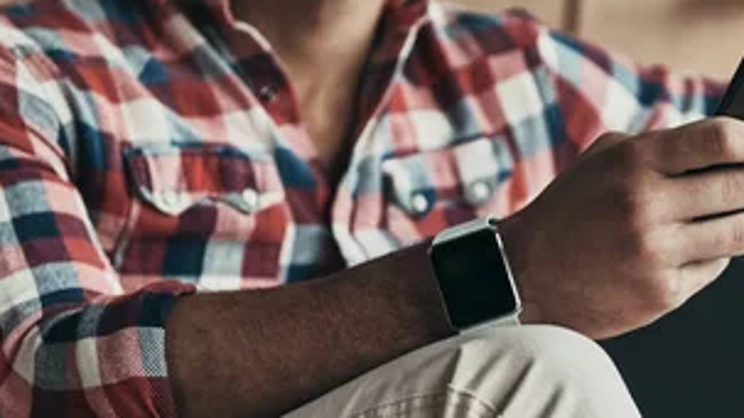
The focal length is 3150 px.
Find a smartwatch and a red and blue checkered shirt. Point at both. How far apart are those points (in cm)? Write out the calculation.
Smartwatch: at (475, 276), depth: about 142.9 cm
Red and blue checkered shirt: at (232, 195), depth: about 164.0 cm
Offset across the image: about 13.9 cm
Depth offset = 164.0 - 142.9 = 21.1 cm
Total distance = sqrt(offset across the image^2 + depth offset^2) = sqrt(13.9^2 + 21.1^2) = 25.3 cm
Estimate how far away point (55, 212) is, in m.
1.498
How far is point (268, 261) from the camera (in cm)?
165.0
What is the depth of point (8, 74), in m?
1.562
